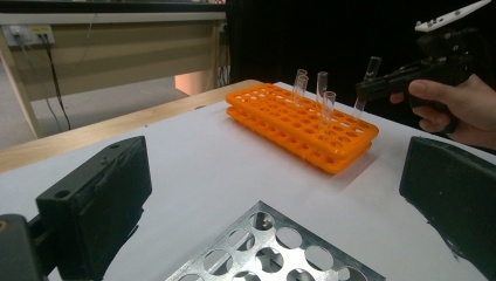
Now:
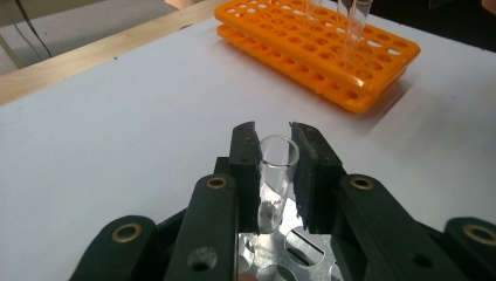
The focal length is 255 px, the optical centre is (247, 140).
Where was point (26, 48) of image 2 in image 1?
[50, 119]
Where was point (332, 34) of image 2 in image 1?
[314, 117]
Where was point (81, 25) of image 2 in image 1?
[99, 102]
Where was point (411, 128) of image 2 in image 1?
[377, 187]
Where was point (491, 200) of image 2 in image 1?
[439, 242]
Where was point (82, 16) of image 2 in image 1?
[101, 96]
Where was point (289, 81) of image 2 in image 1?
[281, 150]
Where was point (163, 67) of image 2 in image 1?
[183, 135]
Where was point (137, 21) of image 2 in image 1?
[149, 102]
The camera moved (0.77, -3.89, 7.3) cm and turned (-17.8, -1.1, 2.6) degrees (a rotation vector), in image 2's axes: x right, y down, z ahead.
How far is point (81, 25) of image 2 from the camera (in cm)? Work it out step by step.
Match in image 1: (99, 102)
Lens distortion: small
With the camera's turn undone = (99, 102) rotated by (17.8, 1.1, -2.6) degrees = (88, 23)
Parallax in x = 88 - 81 = 7 px, too small to triangulate
Depth ≈ 181.6 cm
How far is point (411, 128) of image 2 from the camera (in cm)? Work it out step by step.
Match in image 1: (377, 187)
Lens distortion: small
With the camera's turn undone = (377, 187) rotated by (17.8, 1.1, -2.6) degrees = (383, 101)
Parallax in x = 383 - 411 = -28 px
Pixels from centre = 383 - 247 = 136 px
Depth = (focal length · move right - pixels from centre · move ahead) / parallax = (255 · 0.77 - 136 · 7.3) / (-28) = (196.35 - 992.8) / (-28) = -796.45 / (-28) = 28.4 cm
